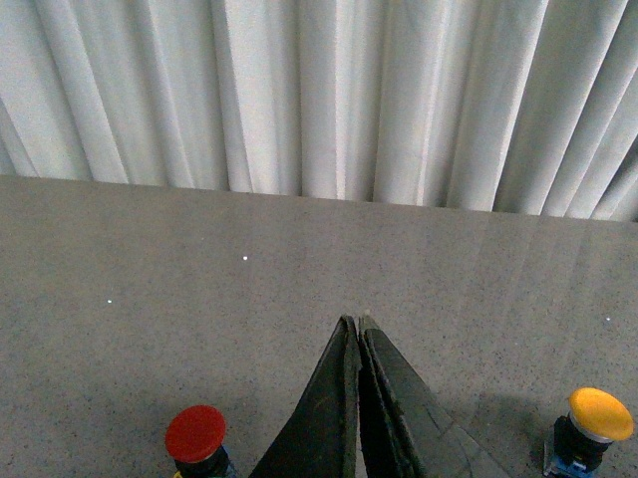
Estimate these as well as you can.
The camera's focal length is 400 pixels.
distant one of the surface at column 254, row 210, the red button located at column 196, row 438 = the surface at column 254, row 210
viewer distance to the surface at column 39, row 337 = 41 centimetres
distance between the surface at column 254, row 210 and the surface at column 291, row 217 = 7 centimetres
